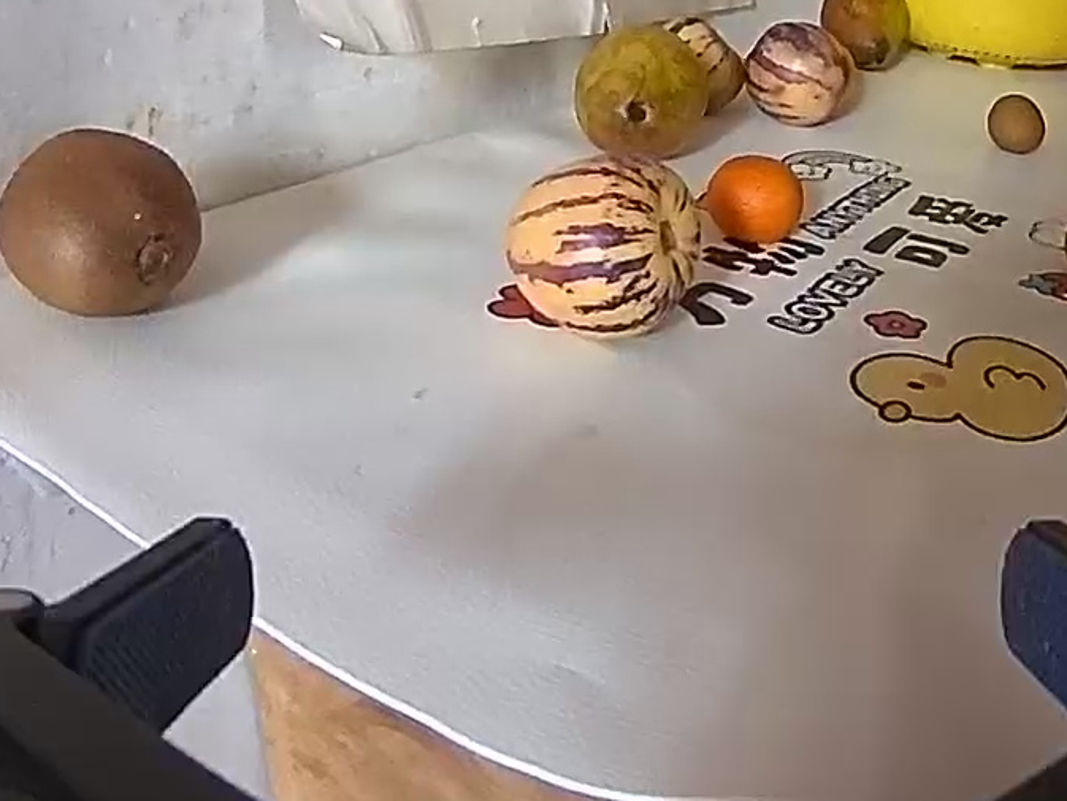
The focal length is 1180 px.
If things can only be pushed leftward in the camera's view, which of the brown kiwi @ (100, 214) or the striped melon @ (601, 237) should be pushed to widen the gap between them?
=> The brown kiwi
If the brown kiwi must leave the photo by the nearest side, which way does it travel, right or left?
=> Left
